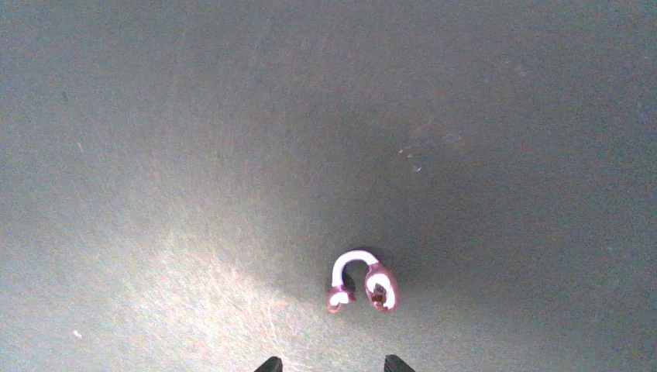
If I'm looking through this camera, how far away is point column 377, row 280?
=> 13.9 centimetres
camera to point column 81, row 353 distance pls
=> 14.4 centimetres
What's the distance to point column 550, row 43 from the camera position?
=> 13.5 centimetres
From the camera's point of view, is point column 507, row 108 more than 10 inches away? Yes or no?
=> no
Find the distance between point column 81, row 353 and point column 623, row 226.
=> 23.5 centimetres
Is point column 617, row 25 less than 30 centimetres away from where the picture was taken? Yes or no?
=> yes
